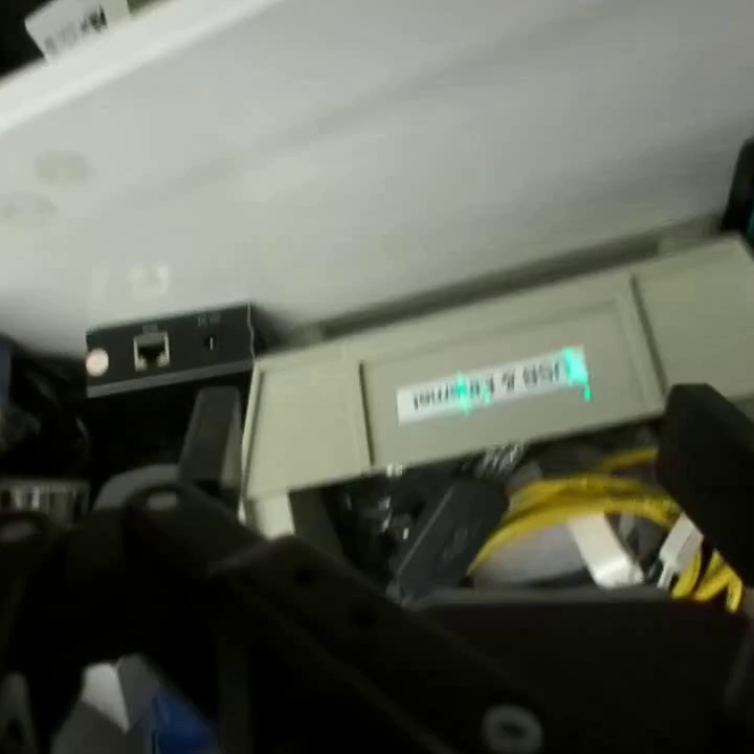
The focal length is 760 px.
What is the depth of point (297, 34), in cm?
21.2
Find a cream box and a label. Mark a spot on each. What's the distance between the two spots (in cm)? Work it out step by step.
Cream box: at (309, 424), depth ~ 30.4 cm
Label: at (495, 387), depth ~ 28.7 cm
Difference across the image ~ 7.2 cm
Depth difference = 30.4 - 28.7 = 1.7 cm
Straight-line distance = sqrt(difference across the image**2 + depth difference**2) = sqrt(7.2**2 + 1.7**2) = 7.4 cm
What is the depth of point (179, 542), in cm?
10.2
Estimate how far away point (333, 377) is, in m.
0.31
